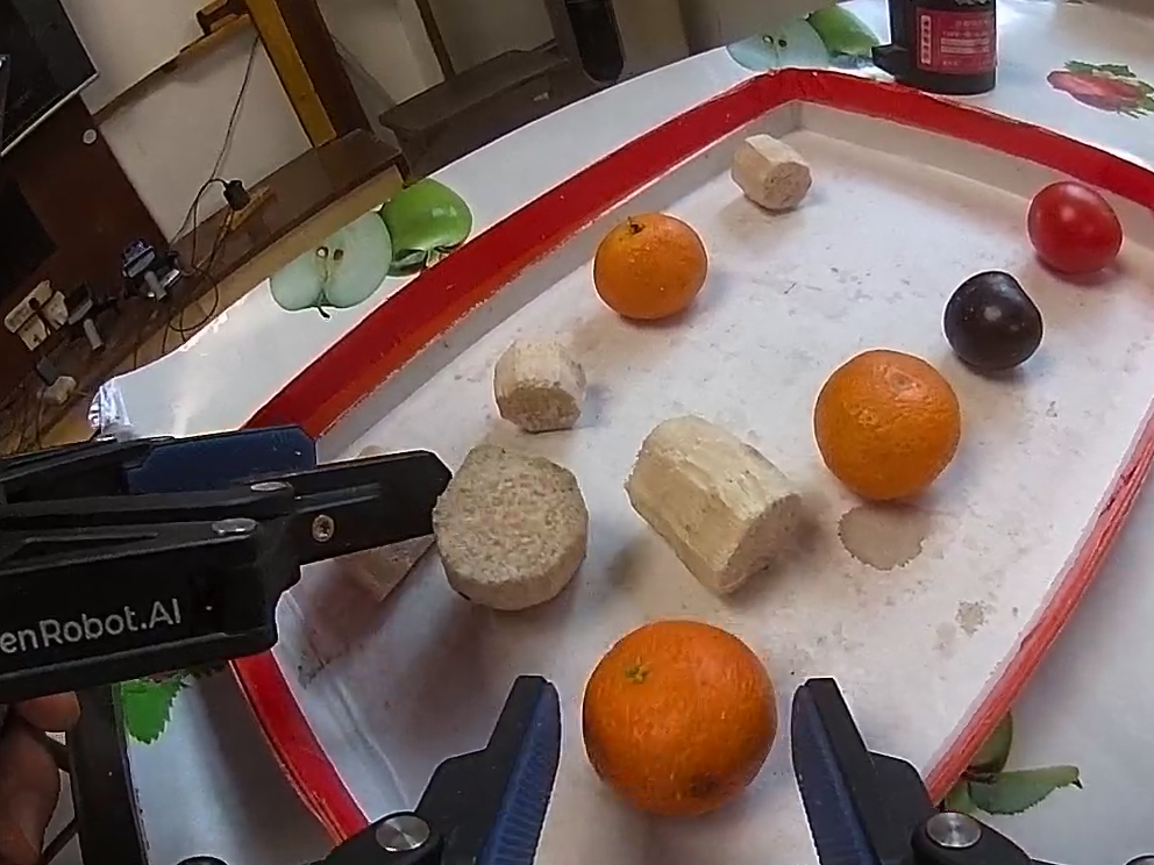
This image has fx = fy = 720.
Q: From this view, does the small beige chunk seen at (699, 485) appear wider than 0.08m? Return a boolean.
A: False
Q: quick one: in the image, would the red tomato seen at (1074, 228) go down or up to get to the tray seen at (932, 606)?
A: Down.
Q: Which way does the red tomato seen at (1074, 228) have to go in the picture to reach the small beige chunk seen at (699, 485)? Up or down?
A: Down.
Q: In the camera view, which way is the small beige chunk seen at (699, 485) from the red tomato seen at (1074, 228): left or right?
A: Left.
